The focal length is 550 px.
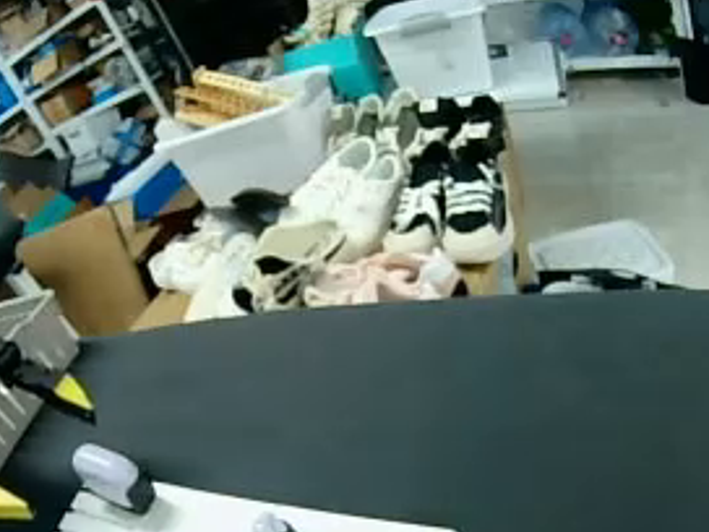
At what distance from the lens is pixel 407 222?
0.915 metres

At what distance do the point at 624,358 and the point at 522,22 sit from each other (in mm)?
3018

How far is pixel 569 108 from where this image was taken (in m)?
2.588

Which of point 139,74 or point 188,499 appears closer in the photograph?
point 188,499

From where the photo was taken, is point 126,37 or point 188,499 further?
point 126,37

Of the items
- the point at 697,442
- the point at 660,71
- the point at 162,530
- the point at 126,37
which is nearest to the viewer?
the point at 697,442

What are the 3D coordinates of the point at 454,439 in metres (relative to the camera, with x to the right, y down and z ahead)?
(0.062, 0.102, 0.314)

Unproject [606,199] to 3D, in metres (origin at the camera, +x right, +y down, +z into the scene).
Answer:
(0.903, -0.283, 1.851)

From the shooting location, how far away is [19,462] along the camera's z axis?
1.445 feet

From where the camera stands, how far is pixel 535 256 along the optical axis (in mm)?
1629

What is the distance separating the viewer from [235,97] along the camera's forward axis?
4.455 feet

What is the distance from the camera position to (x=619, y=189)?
6.161 feet

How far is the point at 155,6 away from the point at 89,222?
7.607 feet

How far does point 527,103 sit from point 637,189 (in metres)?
0.806

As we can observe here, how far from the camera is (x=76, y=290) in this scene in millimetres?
1639

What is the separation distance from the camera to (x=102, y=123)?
3531mm

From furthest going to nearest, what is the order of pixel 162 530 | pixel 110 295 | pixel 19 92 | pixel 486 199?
pixel 19 92
pixel 110 295
pixel 486 199
pixel 162 530

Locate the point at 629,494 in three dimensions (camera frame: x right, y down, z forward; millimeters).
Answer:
(150, 110, 248)

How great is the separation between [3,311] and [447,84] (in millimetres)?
1146

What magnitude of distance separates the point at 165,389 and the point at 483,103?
100.3cm

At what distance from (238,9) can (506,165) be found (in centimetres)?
329.2

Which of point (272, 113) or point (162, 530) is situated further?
point (272, 113)

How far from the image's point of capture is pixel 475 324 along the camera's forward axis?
392mm
